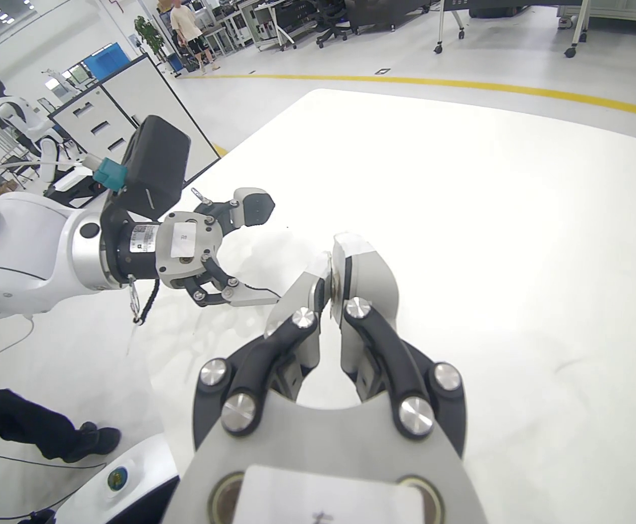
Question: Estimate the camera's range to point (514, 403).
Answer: 0.5 feet.

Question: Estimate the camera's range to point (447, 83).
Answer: 5.4 feet.

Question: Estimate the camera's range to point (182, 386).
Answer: 0.9 feet.

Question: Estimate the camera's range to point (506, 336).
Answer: 0.6 feet.

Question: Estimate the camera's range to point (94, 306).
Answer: 5.7 feet.

